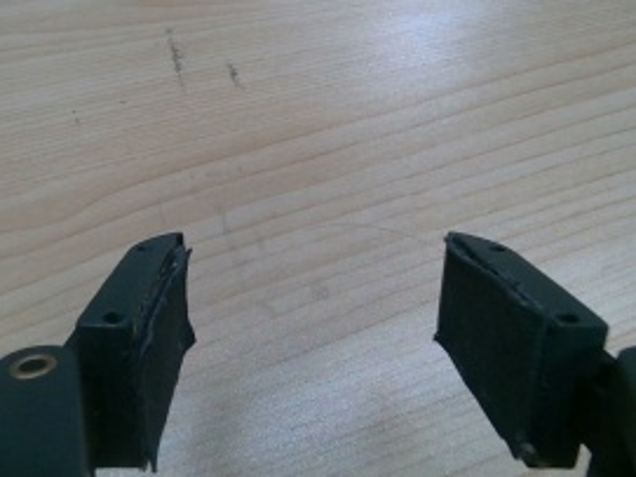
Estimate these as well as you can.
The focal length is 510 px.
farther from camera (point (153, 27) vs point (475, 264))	Point (153, 27)
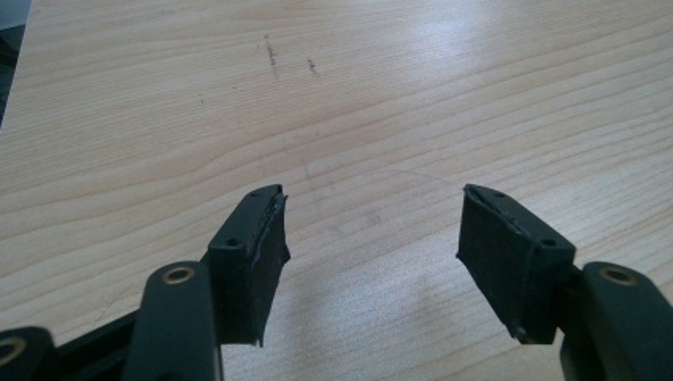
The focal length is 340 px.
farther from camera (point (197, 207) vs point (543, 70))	Point (543, 70)
